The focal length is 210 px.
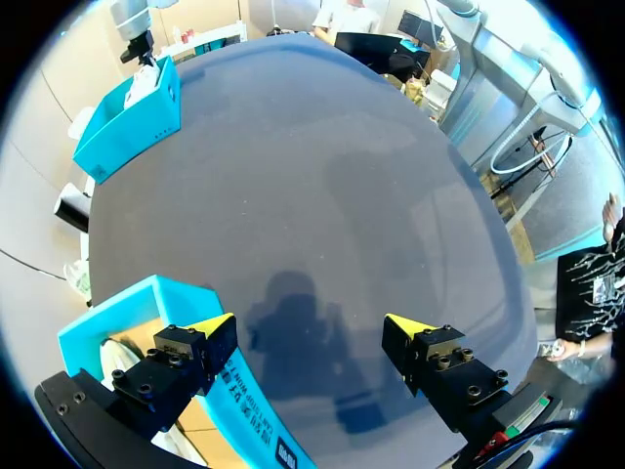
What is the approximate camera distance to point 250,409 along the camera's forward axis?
0.559 feet

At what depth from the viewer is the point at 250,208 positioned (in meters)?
0.326

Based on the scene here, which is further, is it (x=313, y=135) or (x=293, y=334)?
(x=313, y=135)

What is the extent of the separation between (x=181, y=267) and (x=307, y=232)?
0.708ft

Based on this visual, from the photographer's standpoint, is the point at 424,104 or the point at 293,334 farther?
the point at 424,104

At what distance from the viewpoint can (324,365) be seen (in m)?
0.256

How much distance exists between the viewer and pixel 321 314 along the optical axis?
28.0 cm

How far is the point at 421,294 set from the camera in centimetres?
29.5

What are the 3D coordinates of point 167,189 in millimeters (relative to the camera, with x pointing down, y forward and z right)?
(-100, 332, -287)

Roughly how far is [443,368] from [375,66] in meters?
2.131

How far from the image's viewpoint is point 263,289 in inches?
11.30

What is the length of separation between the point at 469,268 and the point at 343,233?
10.53 inches

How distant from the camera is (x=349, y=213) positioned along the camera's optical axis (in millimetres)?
333

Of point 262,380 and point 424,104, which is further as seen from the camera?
point 424,104

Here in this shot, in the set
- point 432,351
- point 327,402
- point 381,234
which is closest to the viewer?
point 432,351

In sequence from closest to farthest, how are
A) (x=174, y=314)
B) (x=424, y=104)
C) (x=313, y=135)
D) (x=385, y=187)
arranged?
(x=174, y=314)
(x=385, y=187)
(x=313, y=135)
(x=424, y=104)

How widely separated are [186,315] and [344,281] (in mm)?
216

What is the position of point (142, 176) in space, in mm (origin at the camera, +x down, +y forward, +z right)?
(-144, 342, -389)

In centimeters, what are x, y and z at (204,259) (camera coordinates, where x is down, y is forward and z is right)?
(3.2, 29.5, -16.8)

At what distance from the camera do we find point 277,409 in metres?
0.227

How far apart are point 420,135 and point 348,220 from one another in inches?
12.81

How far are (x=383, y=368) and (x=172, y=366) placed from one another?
302 mm

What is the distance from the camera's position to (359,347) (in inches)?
10.49
